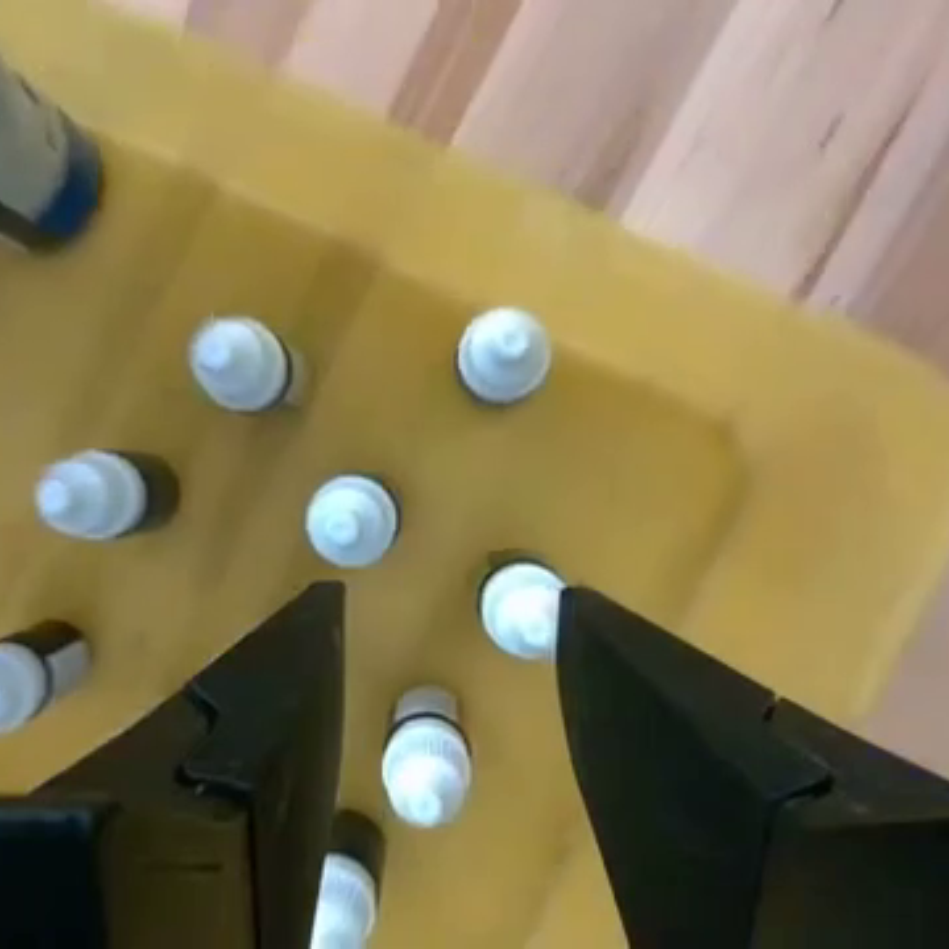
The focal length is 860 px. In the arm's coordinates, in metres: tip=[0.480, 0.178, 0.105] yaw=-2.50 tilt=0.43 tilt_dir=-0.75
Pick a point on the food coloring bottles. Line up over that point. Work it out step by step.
Food coloring bottles: at (349, 517)
Where the gripper would land: (466, 592)
Offset right in the picture ≈ -0.022 m
Offset up in the picture ≈ 0.016 m
Picture right, in the arm's axes = (cos(yaw), sin(yaw)) = (cos(-2.50), sin(-2.50)) = (-0.801, -0.598)
Picture up, in the arm's axes = (-sin(yaw), cos(yaw)) = (0.598, -0.801)
Move = offset right * picture right + offset up * picture up = -0.022 * (-0.801, -0.598) + 0.016 * (0.598, -0.801) = (0.027, 0.000) m
New position = tip + move = (0.480, 0.178) + (0.027, 0.000) = (0.507, 0.178) m
Distance to move = sqrt(0.027^2 + 0.000^2) = 0.027 m
Already lined up (within 0.02 m)? 0.027 >= 0.02, so no
